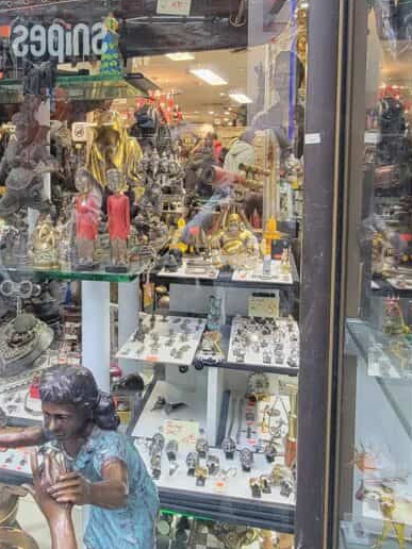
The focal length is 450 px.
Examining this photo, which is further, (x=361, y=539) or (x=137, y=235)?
(x=137, y=235)

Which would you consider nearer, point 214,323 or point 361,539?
point 361,539

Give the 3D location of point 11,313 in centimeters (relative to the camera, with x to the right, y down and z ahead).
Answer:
(-57, 11, 127)

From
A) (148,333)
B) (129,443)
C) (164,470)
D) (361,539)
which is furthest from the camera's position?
(148,333)

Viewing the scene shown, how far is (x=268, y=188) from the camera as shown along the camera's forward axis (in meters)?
1.39

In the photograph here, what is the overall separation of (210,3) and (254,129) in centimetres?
37

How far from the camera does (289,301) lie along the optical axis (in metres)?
1.18

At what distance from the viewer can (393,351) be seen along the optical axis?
867 millimetres

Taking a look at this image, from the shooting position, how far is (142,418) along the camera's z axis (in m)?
1.28

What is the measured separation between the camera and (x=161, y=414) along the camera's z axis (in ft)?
4.28

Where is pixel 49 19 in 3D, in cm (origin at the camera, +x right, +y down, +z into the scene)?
(-44, -72, 112)

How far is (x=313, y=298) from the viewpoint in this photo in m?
0.62

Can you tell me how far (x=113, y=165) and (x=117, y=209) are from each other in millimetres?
291

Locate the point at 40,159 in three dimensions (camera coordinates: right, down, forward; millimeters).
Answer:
(-462, -323, 1176)

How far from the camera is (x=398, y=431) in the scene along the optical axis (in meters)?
0.82

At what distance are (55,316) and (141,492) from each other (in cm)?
76

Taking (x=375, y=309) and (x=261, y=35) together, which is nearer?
(x=375, y=309)

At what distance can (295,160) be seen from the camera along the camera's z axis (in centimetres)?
102

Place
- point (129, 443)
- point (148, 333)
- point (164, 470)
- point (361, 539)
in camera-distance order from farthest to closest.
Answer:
point (148, 333) → point (164, 470) → point (361, 539) → point (129, 443)

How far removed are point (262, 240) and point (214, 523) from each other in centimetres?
76

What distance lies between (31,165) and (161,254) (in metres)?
0.45

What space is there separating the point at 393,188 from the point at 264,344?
0.53 meters

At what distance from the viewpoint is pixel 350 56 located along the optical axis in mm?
564
